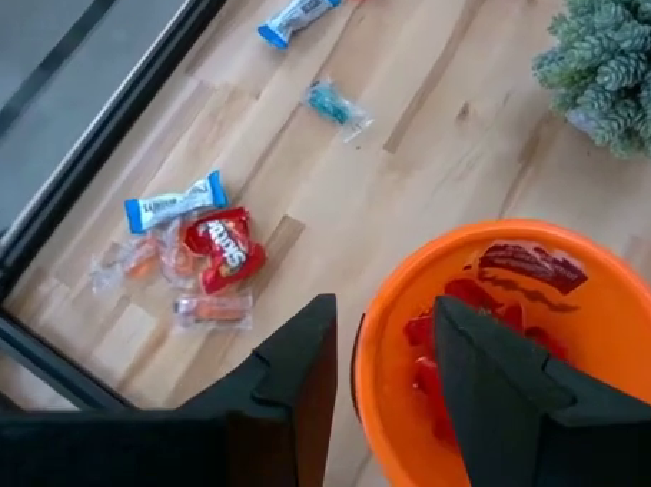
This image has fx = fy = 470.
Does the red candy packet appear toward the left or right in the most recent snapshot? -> left
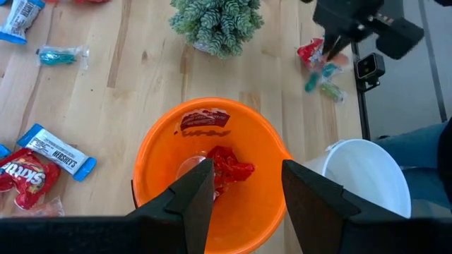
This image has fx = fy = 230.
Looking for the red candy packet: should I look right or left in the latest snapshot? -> left
